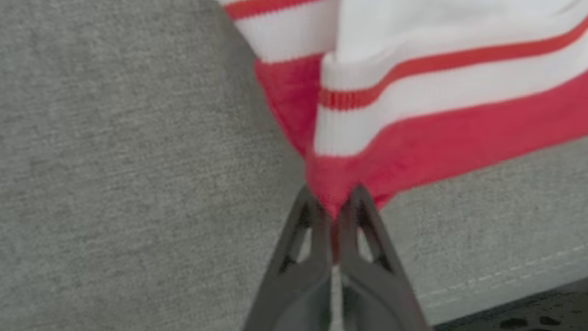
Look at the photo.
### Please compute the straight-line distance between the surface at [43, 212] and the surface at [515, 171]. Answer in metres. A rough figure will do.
My estimate is 0.13 m.

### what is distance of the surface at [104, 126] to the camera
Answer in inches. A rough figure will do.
I'd estimate 5 in.

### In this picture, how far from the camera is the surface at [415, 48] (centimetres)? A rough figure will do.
It's 12 cm away.

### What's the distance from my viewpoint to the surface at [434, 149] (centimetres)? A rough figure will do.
It's 13 cm away.

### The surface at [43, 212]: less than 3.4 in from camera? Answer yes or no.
no

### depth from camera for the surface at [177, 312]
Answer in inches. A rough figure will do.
About 5 in.

